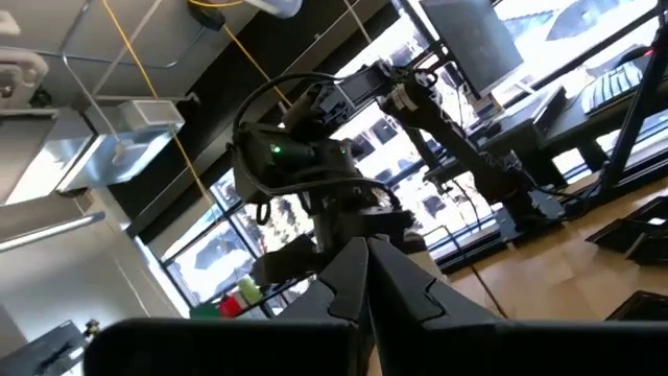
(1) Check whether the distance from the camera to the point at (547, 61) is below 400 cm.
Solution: yep
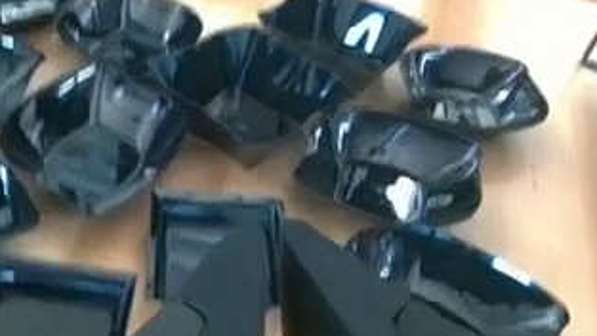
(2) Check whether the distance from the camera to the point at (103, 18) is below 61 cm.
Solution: yep
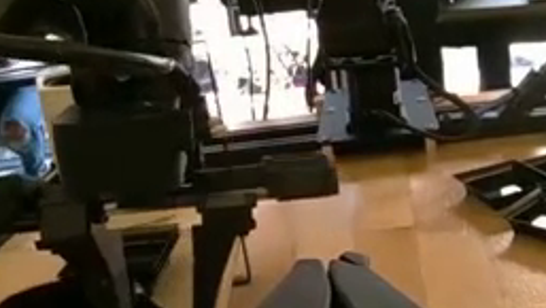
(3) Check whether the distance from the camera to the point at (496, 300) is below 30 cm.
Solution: nope
